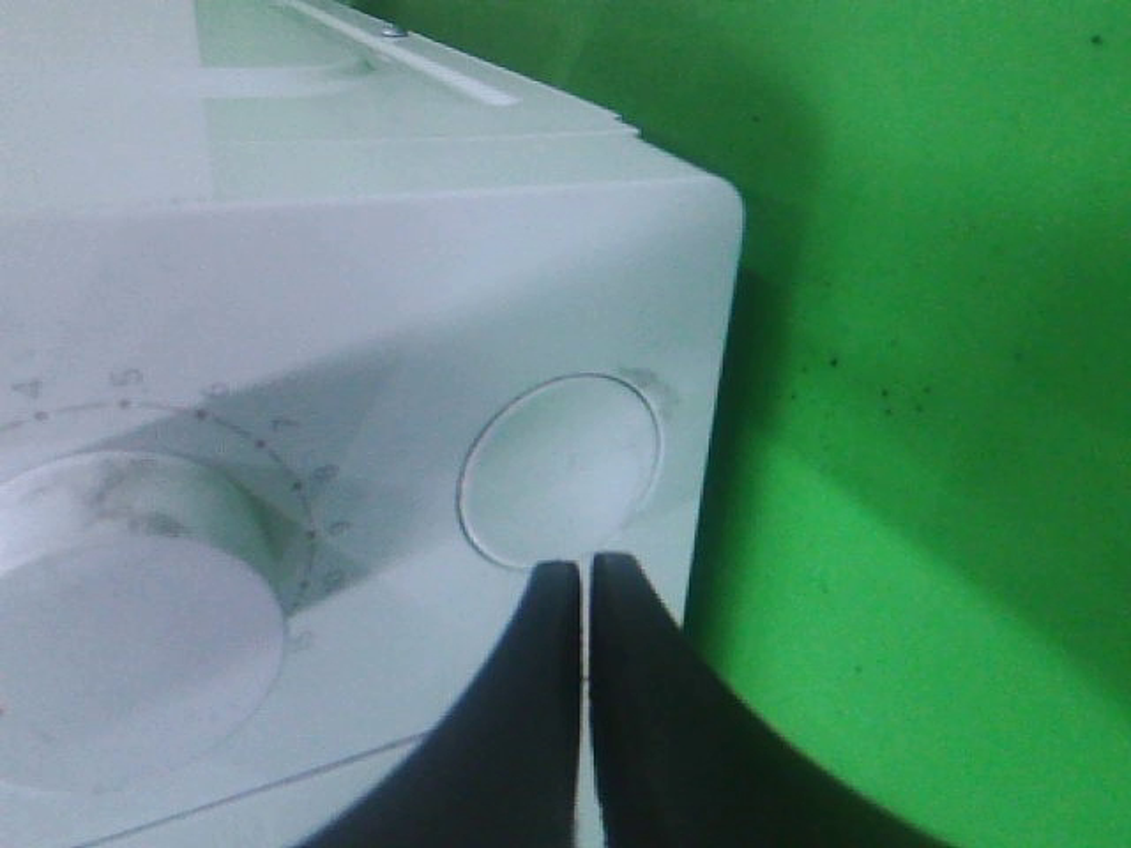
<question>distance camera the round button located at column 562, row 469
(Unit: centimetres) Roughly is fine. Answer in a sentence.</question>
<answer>The round button located at column 562, row 469 appears at a camera distance of 13 cm.</answer>
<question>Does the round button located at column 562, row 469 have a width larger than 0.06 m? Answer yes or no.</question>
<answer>No</answer>
